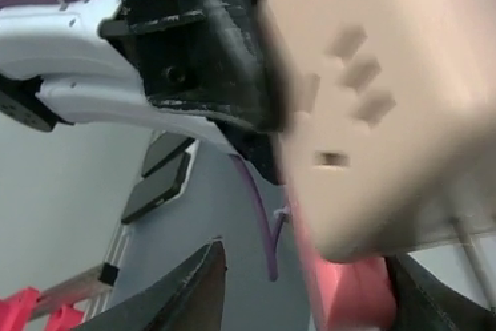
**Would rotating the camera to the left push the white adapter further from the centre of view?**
Yes.

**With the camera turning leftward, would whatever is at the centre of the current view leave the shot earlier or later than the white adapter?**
Later.

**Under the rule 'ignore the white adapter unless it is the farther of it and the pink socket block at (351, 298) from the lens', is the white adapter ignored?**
Yes.

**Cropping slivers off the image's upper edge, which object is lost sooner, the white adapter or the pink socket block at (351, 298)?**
The white adapter.

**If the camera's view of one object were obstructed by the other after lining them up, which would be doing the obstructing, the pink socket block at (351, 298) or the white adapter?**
The white adapter.

